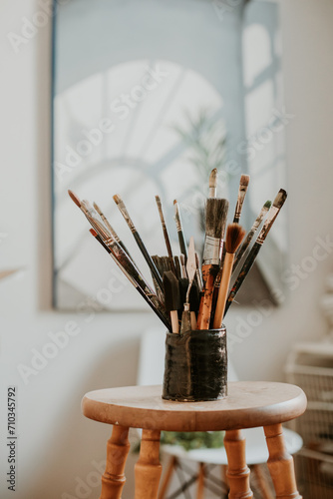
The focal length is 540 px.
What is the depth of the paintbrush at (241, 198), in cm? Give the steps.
Edge pixels: (245, 174), (237, 223)
Real size across the view ≈ 9.4 cm
Size in the image = sqrt((245 - 237)^2 + (223 - 174)^2) = 50 px
Depth = focal length * real size / size in the image = 540 * 9.4 / 50 = 101.5 cm
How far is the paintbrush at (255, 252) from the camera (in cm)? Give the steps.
Edge pixels: (284, 190), (224, 311)
Real size across the view ≈ 25.7 cm
Size in the image = sqrt((284 - 224)^2 + (311 - 190)^2) = 135 px
Depth = focal length * real size / size in the image = 540 * 25.7 / 135 = 102.8 cm
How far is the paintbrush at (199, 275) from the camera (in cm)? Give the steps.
Edge pixels: (195, 253), (202, 291)
Real size across the view ≈ 7.3 cm
Size in the image = sqrt((202 - 195)^2 + (291 - 253)^2) = 39 px
Depth = focal length * real size / size in the image = 540 * 7.3 / 39 = 101.1 cm
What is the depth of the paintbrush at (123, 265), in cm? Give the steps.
Edge pixels: (67, 191), (170, 323)
Real size across the view ≈ 30.7 cm
Size in the image = sqrt((170 - 67)^2 + (323 - 191)^2) = 167 px
Depth = focal length * real size / size in the image = 540 * 30.7 / 167 = 99.3 cm
